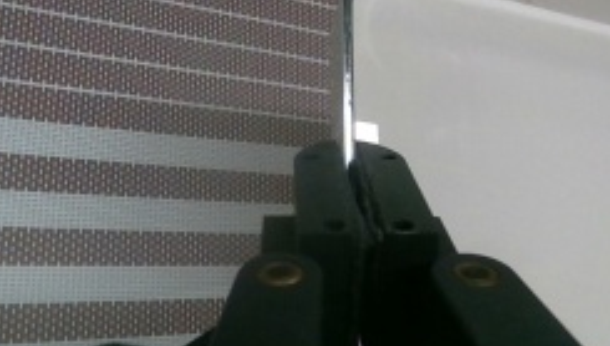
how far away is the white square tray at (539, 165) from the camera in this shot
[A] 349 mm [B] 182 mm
B
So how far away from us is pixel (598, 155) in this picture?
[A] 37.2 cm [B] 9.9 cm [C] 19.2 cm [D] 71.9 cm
C
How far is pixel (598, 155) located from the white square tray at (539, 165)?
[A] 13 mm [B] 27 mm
B
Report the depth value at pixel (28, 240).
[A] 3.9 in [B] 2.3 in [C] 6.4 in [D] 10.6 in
C
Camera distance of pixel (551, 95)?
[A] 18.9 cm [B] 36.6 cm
A
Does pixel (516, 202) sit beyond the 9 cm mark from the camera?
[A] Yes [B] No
A
